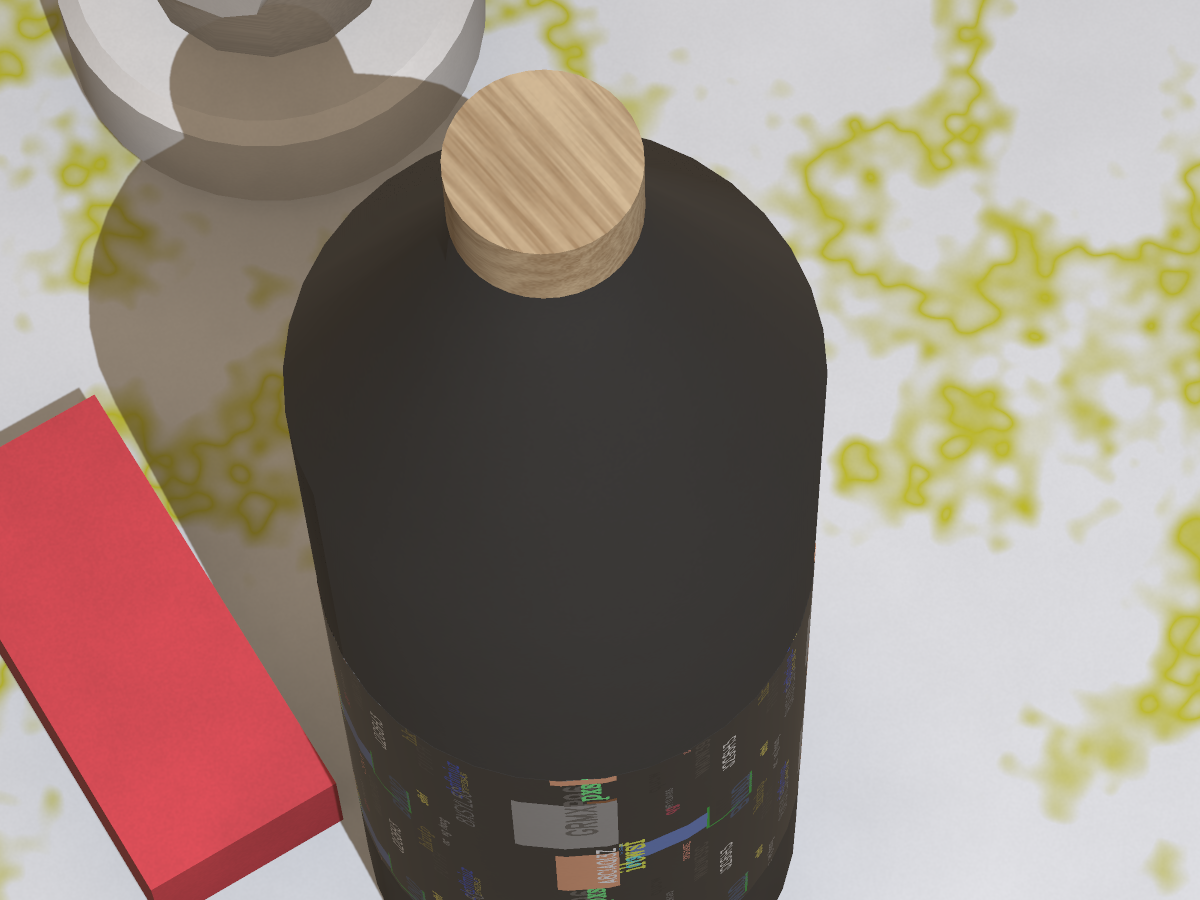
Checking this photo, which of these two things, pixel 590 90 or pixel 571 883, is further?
pixel 571 883

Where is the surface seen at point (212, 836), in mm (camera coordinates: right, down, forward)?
(-77, 77, 994)

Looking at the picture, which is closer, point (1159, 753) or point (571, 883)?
point (571, 883)

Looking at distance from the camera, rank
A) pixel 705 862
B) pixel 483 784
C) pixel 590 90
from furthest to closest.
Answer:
pixel 705 862 > pixel 483 784 > pixel 590 90

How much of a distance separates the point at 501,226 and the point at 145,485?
0.308 m

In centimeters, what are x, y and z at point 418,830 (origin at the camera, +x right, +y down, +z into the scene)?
(-3.3, 7.0, 91.8)

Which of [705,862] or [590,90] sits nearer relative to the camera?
[590,90]

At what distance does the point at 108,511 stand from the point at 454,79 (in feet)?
0.406

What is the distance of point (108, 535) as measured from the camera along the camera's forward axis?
3.341ft

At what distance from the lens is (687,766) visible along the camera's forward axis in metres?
0.868

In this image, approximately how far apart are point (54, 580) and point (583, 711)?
0.219 m

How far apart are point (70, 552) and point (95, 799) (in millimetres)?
53

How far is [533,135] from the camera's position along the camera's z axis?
73.3 cm

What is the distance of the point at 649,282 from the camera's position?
0.754 meters

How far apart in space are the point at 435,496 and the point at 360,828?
0.832 ft

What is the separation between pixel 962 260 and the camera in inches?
41.91

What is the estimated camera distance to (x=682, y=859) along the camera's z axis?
3.009 feet

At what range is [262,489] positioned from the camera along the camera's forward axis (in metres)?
1.047

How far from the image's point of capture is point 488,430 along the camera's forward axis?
0.763m

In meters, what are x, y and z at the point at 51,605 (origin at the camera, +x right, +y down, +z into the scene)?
(-0.112, 0.032, 1.013)

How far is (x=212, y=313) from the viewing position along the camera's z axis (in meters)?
1.063

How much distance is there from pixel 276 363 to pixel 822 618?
129 mm

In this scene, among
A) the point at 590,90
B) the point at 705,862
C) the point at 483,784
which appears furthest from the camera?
the point at 705,862
